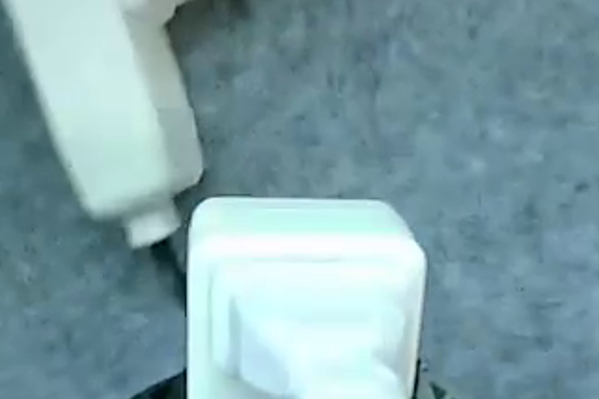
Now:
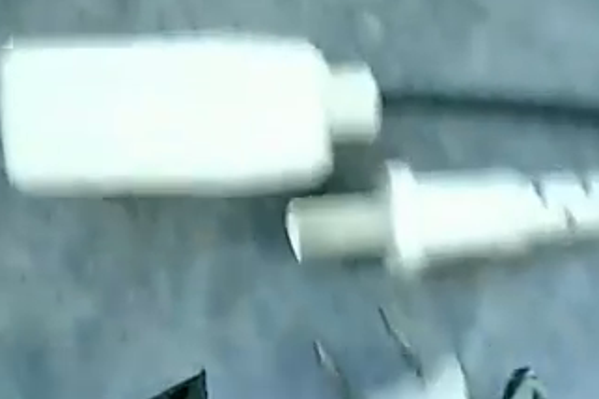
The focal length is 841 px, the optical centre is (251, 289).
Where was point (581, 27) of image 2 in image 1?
out of view
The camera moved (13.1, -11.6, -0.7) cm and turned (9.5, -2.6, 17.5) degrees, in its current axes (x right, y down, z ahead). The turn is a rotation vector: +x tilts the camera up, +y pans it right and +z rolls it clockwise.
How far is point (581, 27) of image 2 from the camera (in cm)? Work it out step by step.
In image 1: out of view, so can't triangulate
Depth by eye ~ 13.3 cm
